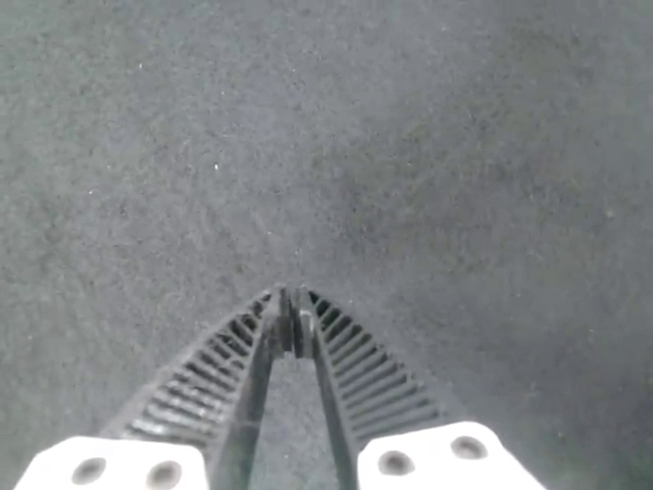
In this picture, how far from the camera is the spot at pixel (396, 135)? 16 centimeters
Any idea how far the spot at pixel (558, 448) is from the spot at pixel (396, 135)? 12 centimeters
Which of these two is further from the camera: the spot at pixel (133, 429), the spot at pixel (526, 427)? the spot at pixel (526, 427)
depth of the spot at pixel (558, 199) 16 centimeters
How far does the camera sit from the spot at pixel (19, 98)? 18 centimeters
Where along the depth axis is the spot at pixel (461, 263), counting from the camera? 16 centimeters
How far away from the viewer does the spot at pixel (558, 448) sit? 15 centimeters
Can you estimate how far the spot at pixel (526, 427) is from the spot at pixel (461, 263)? 6 centimeters
